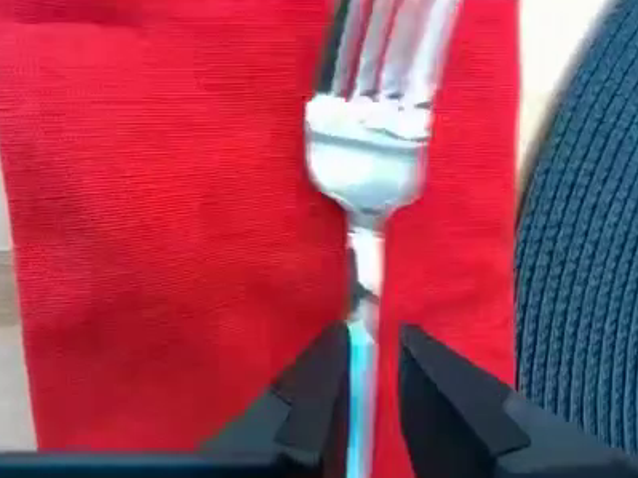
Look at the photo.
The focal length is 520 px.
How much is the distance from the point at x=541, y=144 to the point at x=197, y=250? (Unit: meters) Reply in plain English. Going straight from the point at x=541, y=144 to the point at x=197, y=250 covers 0.100 meters.
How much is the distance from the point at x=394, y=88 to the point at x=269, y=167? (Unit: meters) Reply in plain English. Going straight from the point at x=394, y=88 to the point at x=269, y=167 covers 0.033 meters.
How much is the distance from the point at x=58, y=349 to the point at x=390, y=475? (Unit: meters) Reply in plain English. Going straight from the point at x=58, y=349 to the point at x=390, y=475 covers 0.084 meters.
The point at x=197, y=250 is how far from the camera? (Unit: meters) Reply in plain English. The camera is separated from the point at x=197, y=250 by 0.113 meters.
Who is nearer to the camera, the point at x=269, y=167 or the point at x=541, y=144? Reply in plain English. Between the point at x=269, y=167 and the point at x=541, y=144, the one that comes first in depth is the point at x=269, y=167.
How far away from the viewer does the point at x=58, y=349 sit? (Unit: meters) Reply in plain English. The image puts the point at x=58, y=349 at a depth of 0.110 meters.
